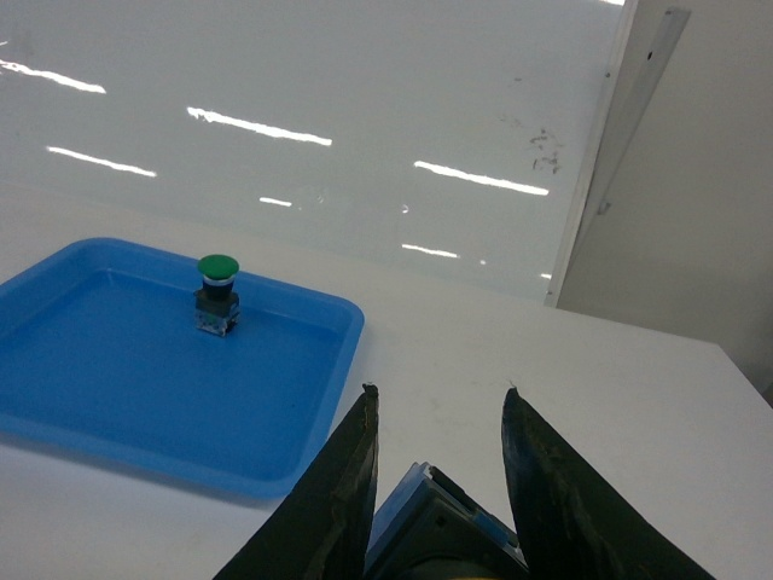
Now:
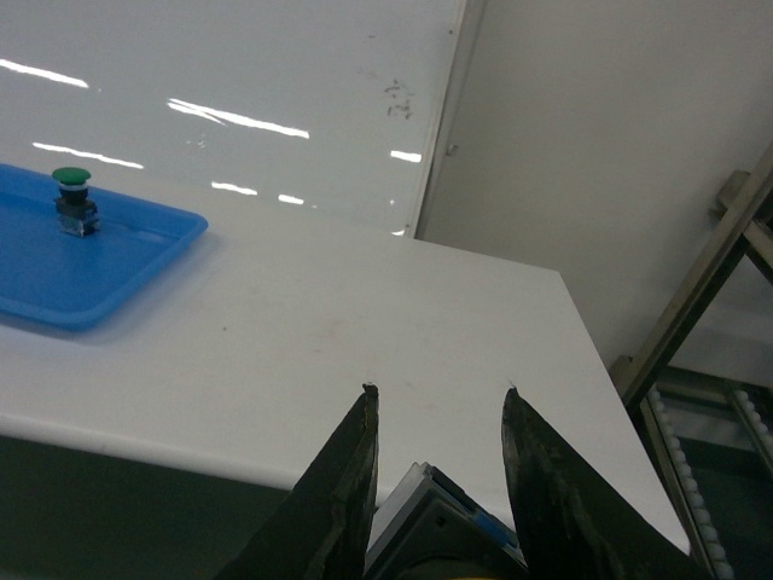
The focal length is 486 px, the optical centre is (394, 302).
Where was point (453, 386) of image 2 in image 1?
[702, 534]
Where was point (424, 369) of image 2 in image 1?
[660, 509]
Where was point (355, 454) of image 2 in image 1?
on the gripper
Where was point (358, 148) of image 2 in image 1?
[497, 205]
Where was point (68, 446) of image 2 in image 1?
out of view
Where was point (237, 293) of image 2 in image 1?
[418, 409]
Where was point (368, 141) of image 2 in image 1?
[510, 198]
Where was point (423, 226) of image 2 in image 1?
[568, 293]
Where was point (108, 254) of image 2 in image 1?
[259, 361]
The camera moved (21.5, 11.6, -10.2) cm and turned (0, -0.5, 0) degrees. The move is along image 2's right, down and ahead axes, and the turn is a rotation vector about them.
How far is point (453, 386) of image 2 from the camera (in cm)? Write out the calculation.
Same point in image 1: (702, 534)
Lens distortion: small
Without the rotation = (702, 534) rotated by (0, 0.5, 0) degrees = (708, 535)
Shift in x = 708 − 453 = 255 px
Pixels from centre = 708 − 394 = 314 px
Depth = (focal length × move right − pixels from centre × move ahead) / shift = (486 × 21.5 − 314 × (-10.2)) / 255 = (10449 − (-3202.8)) / 255 = 13651.8 / 255 = 53.5 cm
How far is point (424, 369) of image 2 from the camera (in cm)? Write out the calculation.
Same point in image 1: (660, 509)
Lens distortion: small
Without the rotation = (660, 509) rotated by (0, 0.5, 0) degrees = (666, 510)
Shift in x = 666 − 424 = 242 px
Pixels from centre = 666 − 394 = 272 px
Depth = (focal length × move right − pixels from centre × move ahead) / shift = (486 × 21.5 − 272 × (-10.2)) / 242 = (10449 − (-2774.4)) / 242 = 13223.4 / 242 = 54.6 cm
